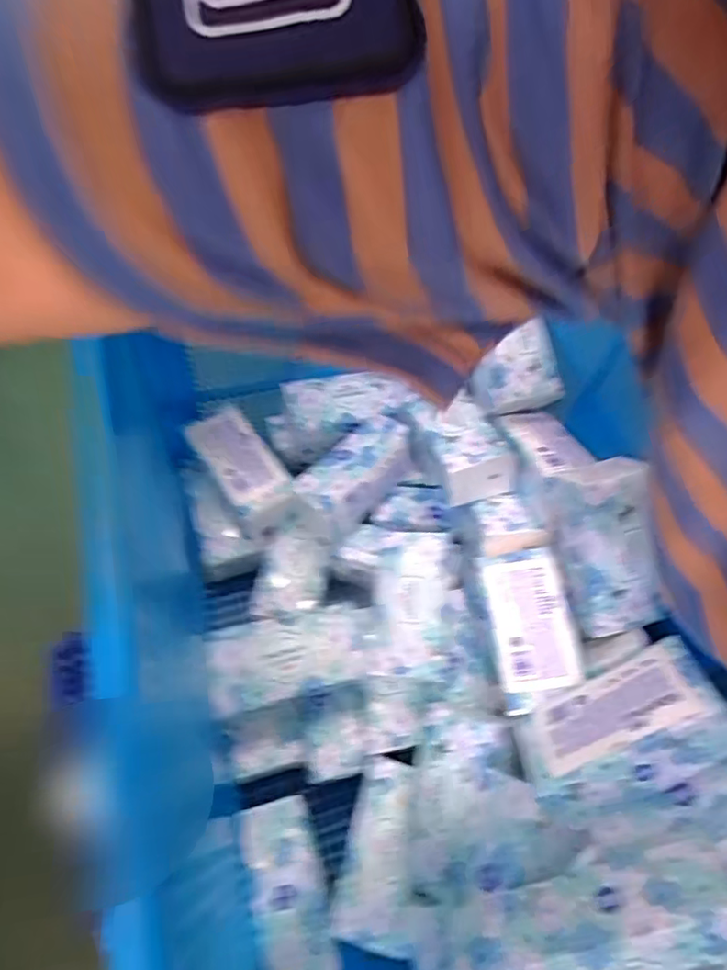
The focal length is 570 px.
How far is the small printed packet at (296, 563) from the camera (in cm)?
80.3
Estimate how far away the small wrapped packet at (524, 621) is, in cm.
64.0
